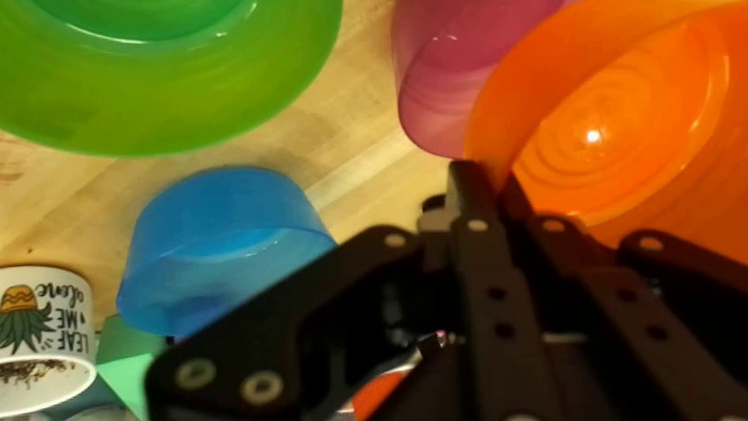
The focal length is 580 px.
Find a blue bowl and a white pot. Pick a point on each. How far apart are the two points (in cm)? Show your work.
Blue bowl: pixel (230, 225), depth ≈ 27.5 cm
White pot: pixel (5, 338), depth ≈ 29.1 cm
Offset across the image ≈ 13.1 cm
Depth offset = 29.1 - 27.5 = 1.6 cm
Total distance = √(offset across the image² + depth offset²) = √(13.1² + 1.6²) = 13.2 cm
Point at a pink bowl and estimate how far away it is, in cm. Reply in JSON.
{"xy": [481, 24], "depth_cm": 27.4}
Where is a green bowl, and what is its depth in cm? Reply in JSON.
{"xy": [127, 83], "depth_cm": 22.0}
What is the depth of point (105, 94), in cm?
21.3
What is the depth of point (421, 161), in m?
0.364
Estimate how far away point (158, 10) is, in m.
0.218
